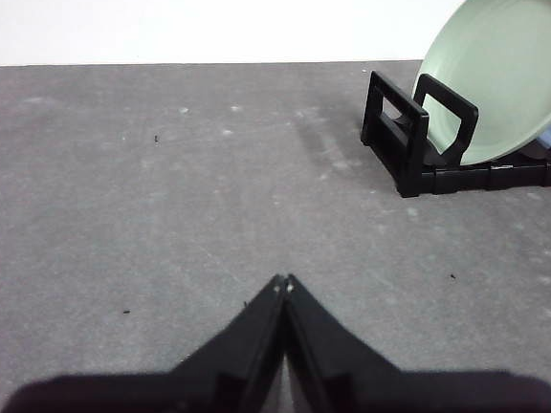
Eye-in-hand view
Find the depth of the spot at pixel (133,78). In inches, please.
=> ~24.1 in.
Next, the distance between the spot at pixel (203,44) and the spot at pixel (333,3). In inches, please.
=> ~8.3 in.
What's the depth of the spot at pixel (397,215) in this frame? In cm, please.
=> ~36.1 cm.
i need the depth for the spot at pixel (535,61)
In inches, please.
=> ~14.6 in.
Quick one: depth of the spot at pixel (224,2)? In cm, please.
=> ~64.3 cm.
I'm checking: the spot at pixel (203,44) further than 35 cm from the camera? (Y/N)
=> Y.
